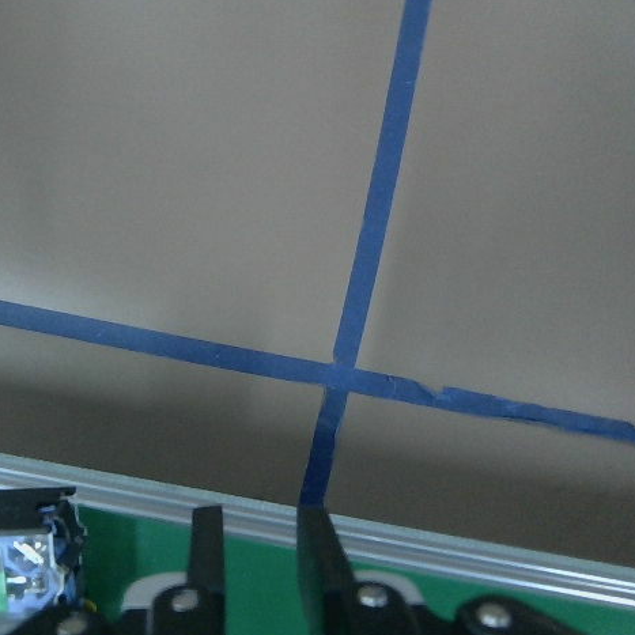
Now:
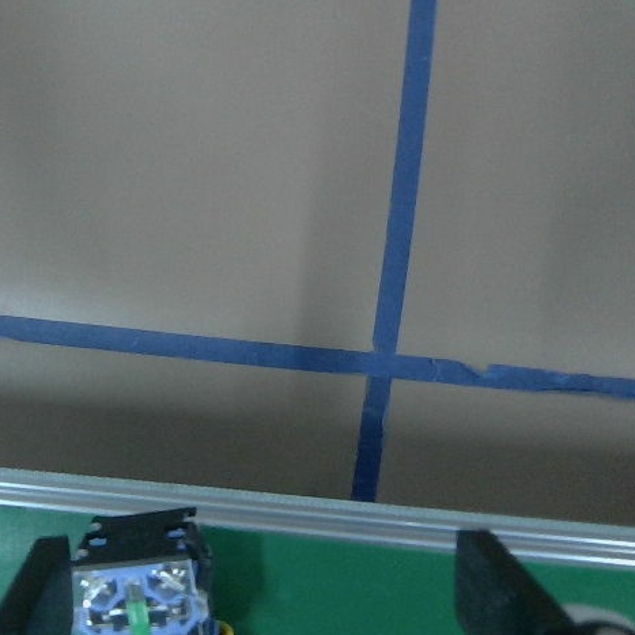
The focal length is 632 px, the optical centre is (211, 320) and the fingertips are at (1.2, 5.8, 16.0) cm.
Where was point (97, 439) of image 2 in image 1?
[52, 426]
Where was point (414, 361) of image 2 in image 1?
[371, 376]
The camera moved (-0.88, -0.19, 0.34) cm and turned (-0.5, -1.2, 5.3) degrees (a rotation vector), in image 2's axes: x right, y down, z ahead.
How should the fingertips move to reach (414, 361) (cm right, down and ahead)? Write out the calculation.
Match in image 1: (371, 376)
Lens distortion: small
With the camera's turn undone = (371, 376) rotated by (0.5, 1.2, -5.3) degrees = (389, 355)
Parallax in x = 389 - 414 = -25 px
Pixels from centre = 389 - 211 = 178 px
Depth = (focal length * move right - pixels from centre * move ahead) / parallax = (632 * (-0.88) - 178 * 0.34) / (-25) = (-556.16 - 60.52) / (-25) = -616.68 / (-25) = 24.7 cm
Right of the camera = (x - centre x) * depth / focal length = (414 - 211) * 24.7 / 632 = 7.9 cm
Down from the camera = (y - centre y) * depth / focal length = (361 - 320) * 24.7 / 632 = 1.6 cm
Offset = (right, down, depth) - fingertips = (7.9, 1.6, 24.7) - (1.2, 5.8, 16.0) = (6.7, -4.2, 8.7) cm
Would closing now pinch that exact spot? no
